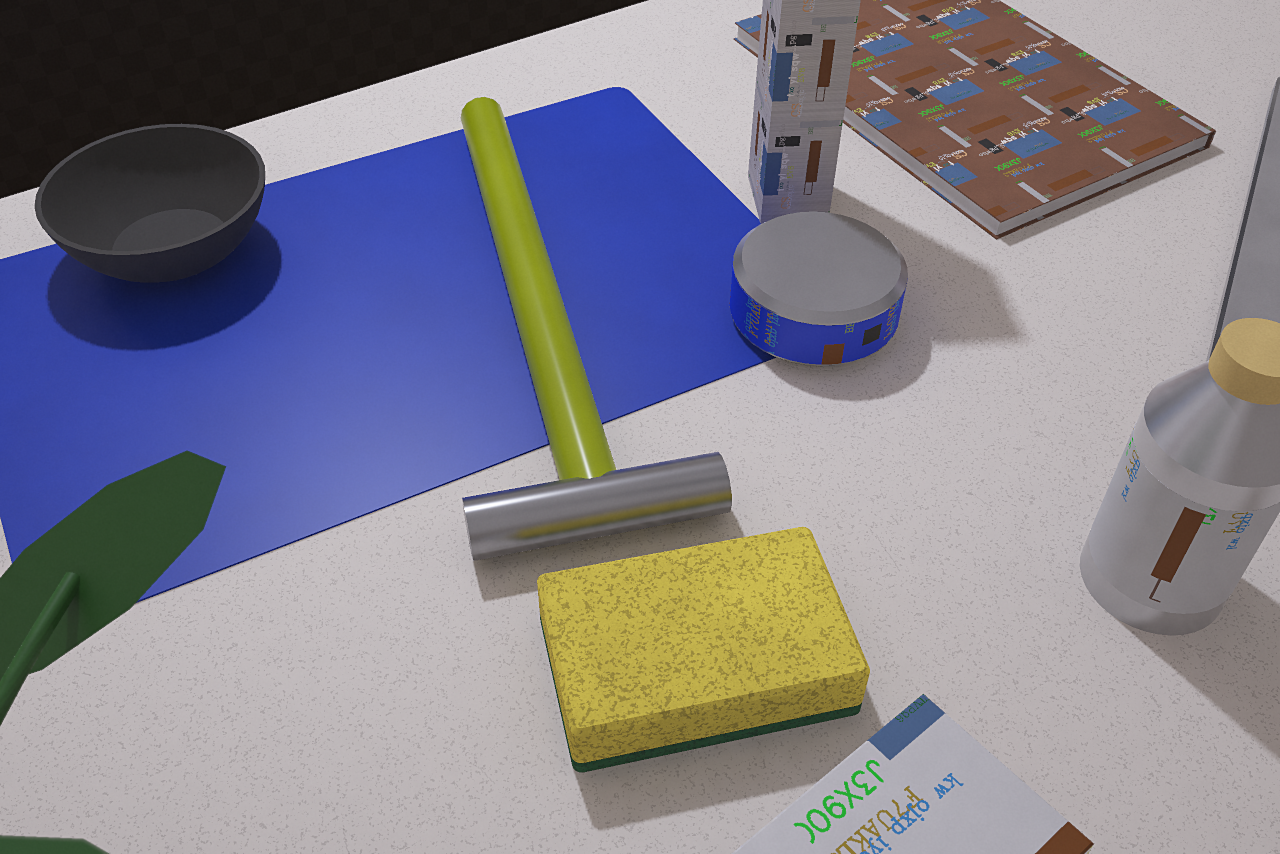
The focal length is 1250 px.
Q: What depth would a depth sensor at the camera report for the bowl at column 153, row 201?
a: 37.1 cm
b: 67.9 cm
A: b
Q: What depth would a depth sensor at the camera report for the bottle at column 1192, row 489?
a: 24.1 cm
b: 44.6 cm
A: b
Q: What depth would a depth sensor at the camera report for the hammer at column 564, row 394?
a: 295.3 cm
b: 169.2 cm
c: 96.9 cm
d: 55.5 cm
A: d
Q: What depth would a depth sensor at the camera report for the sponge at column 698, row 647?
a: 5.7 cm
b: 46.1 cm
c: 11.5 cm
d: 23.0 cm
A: b
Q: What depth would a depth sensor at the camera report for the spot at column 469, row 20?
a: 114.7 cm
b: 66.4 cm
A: a
